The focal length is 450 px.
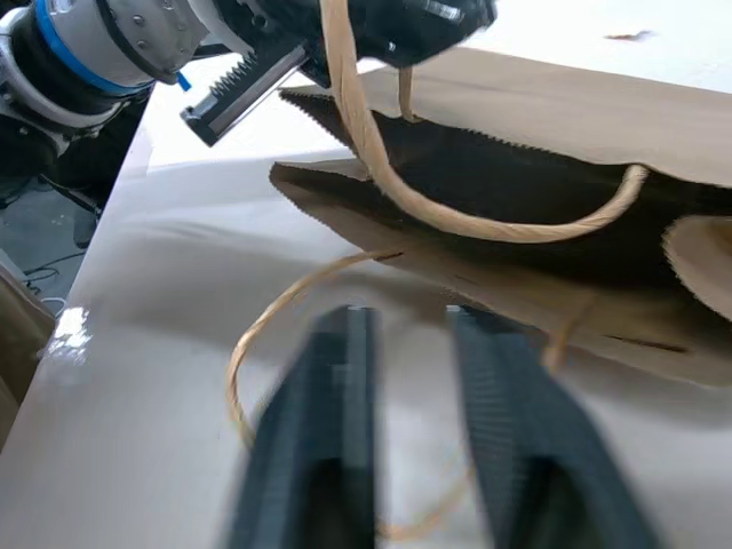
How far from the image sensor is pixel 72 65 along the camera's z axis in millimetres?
218

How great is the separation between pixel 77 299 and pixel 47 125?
0.317ft

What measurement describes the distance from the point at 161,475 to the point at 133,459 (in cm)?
1.7

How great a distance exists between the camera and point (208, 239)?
27.6 centimetres

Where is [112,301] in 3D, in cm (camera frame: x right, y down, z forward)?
(-13.7, 1.4, 24.8)

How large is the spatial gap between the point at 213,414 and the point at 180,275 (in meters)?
0.10

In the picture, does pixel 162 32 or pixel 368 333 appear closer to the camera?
pixel 368 333

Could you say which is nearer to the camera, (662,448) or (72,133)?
(662,448)

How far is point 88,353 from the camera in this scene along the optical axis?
0.723 ft

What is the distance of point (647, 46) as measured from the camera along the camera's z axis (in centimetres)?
41.5

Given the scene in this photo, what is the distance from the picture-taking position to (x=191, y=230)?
28.8 cm

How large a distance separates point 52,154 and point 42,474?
17.4cm

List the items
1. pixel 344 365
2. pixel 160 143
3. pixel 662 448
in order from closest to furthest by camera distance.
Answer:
pixel 344 365 < pixel 662 448 < pixel 160 143

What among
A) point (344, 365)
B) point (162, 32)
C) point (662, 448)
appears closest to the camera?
point (344, 365)

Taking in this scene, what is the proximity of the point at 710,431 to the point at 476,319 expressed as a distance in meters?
0.12

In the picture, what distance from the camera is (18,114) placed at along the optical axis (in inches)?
9.23

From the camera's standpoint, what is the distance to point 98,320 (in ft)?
0.78

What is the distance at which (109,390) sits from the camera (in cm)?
20.2

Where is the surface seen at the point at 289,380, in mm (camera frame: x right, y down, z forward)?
(-11, 16, 70)

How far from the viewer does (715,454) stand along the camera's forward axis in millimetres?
145

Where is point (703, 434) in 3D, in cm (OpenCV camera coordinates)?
(11.5, 5.3, 14.8)

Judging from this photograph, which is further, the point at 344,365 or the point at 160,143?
the point at 160,143

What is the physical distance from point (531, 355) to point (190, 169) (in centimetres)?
33.6
